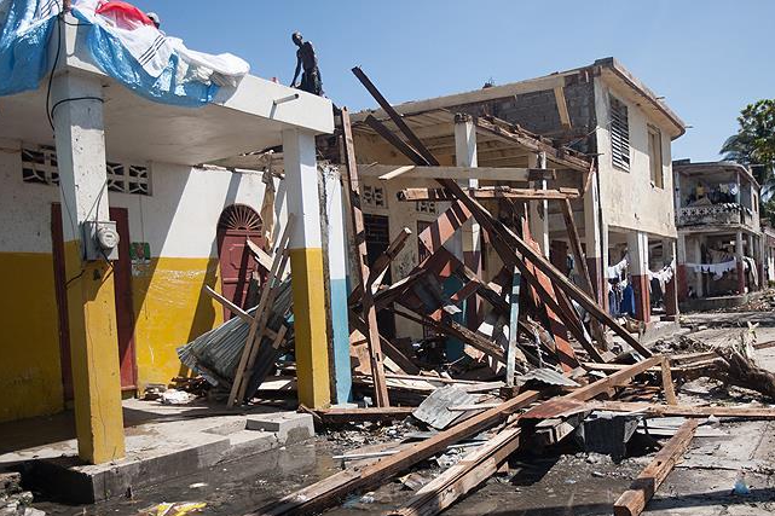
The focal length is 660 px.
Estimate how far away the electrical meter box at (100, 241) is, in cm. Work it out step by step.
Edge pixels: (100, 220), (100, 260)
Physical span ≈ 30.9 cm
Span in pixels = 260 - 220 = 40 px
Depth = focal length * physical span / span in pixels = 660 * 30.9 / 40 = 509.9 cm
